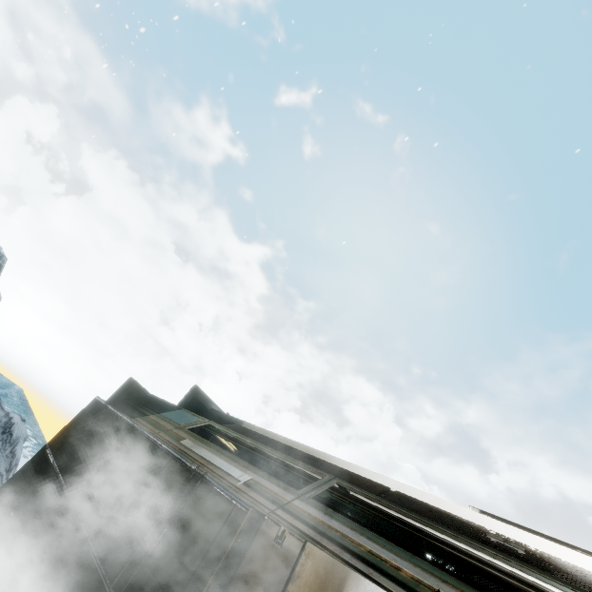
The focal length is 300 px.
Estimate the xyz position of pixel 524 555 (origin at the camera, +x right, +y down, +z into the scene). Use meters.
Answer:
(2.95, 3.38, 3.86)

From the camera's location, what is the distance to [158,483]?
4.46 metres

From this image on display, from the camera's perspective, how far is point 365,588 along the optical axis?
2.01 m

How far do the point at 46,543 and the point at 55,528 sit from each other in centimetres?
20

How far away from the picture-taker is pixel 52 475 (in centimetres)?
623

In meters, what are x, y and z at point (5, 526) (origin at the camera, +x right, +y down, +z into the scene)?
(-5.43, 4.36, 5.62)

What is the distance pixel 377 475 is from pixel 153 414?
533 cm

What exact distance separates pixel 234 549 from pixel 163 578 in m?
0.86

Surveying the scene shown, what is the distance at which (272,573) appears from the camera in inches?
116

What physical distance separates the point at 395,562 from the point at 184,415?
584 cm

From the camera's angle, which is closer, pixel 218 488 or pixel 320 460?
pixel 218 488

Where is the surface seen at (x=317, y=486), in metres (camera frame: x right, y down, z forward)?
(0.29, 2.67, 4.15)

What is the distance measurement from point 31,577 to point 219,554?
3393 mm

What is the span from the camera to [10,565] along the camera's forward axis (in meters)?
4.67

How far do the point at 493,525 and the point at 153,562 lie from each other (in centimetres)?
483

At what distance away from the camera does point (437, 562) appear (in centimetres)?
621

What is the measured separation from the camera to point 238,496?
3.59m

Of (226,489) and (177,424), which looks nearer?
(226,489)

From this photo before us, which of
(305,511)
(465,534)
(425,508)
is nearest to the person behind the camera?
(305,511)

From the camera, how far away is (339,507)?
799 cm

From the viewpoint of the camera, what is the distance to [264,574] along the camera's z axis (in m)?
2.99

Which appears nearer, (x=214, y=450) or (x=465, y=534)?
(x=465, y=534)

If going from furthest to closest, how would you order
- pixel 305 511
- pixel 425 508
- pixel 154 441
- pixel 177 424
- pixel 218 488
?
pixel 177 424
pixel 154 441
pixel 425 508
pixel 218 488
pixel 305 511
